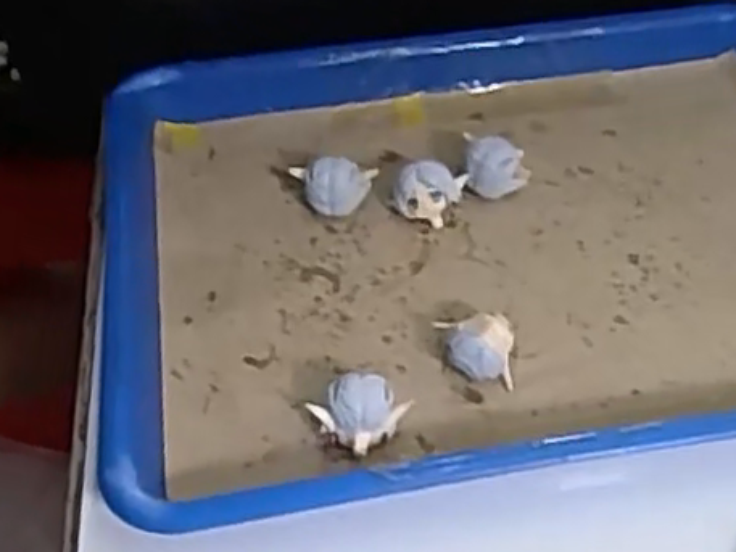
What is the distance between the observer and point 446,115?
52.6 centimetres

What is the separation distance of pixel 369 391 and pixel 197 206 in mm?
160

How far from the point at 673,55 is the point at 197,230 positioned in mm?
266

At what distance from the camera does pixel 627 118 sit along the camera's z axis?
1.705 ft

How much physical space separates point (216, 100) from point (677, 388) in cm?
28.2

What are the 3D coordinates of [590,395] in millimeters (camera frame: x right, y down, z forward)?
(86, 46, 396)

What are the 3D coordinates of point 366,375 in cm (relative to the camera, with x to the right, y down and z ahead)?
(-0.1, 3.7, 37.9)

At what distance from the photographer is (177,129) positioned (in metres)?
0.525

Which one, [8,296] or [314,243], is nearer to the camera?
[314,243]

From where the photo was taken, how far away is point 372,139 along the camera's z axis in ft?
1.698

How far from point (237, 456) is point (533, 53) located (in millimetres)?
277

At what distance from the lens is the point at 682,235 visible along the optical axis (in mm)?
446

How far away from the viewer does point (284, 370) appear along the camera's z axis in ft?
1.352

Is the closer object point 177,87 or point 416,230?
point 416,230

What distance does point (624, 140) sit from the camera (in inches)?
19.88

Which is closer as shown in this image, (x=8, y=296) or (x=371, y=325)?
(x=371, y=325)

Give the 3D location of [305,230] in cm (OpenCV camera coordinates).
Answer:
(-2.9, -2.1, 47.3)

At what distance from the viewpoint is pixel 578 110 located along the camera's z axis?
1.708ft

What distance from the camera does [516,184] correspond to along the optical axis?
0.470 m

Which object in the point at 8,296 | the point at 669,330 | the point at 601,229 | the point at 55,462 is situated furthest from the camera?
the point at 8,296

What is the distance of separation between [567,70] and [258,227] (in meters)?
0.194

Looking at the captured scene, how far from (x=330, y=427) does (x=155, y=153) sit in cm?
20.1

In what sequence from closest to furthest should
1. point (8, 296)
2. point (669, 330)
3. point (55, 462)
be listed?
1. point (669, 330)
2. point (55, 462)
3. point (8, 296)
